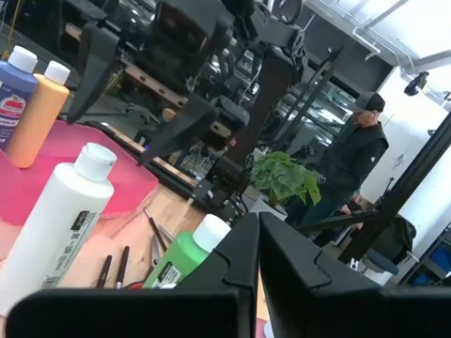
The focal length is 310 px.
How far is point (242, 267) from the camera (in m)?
0.066
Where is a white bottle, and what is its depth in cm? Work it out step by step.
Position in the image: (54, 228)
Opposite edges: (28, 217), (81, 247)
Span in the image = √((81 - 28)² + (247 - 217)²) = 61 px
Actual span ≈ 4.8 cm
Distance = focal length × actual span / span in the image = 310 × 4.8 / 61 = 24.4 cm
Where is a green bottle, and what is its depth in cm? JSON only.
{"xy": [182, 257], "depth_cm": 24.9}
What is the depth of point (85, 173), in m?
0.241
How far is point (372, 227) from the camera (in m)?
0.751
